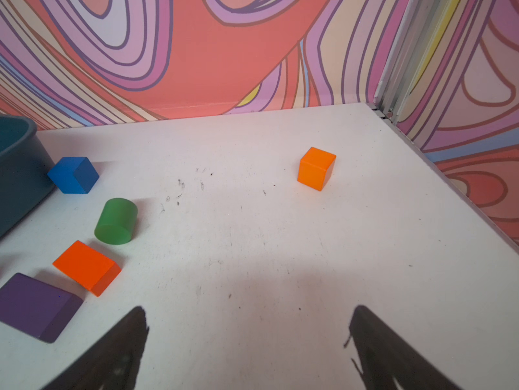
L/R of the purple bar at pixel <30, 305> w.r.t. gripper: left
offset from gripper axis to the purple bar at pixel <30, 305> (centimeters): 16.7 left; 5.6 down
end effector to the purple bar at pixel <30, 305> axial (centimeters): 4.9
